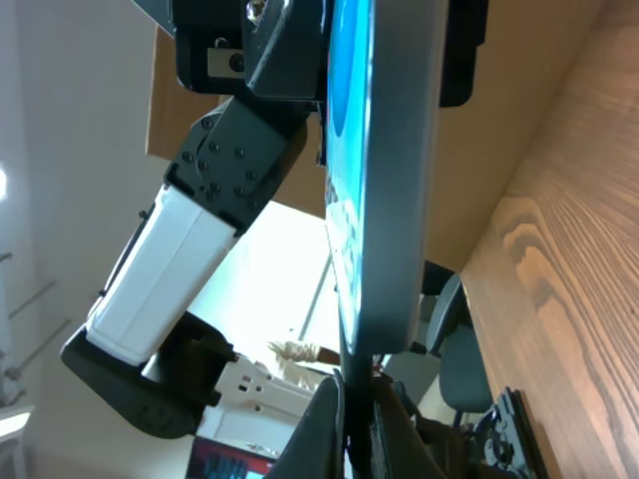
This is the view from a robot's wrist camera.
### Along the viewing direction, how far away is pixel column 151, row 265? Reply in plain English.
Relative to the camera, pixel column 151, row 265 sits at a depth of 0.31m.

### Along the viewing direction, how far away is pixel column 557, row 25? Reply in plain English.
Relative to the camera, pixel column 557, row 25 sits at a depth of 0.68m.

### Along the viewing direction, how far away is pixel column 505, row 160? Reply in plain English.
Relative to the camera, pixel column 505, row 160 sits at a depth of 0.80m.

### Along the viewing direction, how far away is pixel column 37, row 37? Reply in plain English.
Relative to the camera, pixel column 37, row 37 sits at a depth of 2.26m.

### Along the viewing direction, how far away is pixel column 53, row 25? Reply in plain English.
Relative to the camera, pixel column 53, row 25 sits at a depth of 2.23m.

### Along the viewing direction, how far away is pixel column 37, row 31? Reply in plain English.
Relative to the camera, pixel column 37, row 31 sits at a depth of 2.25m.

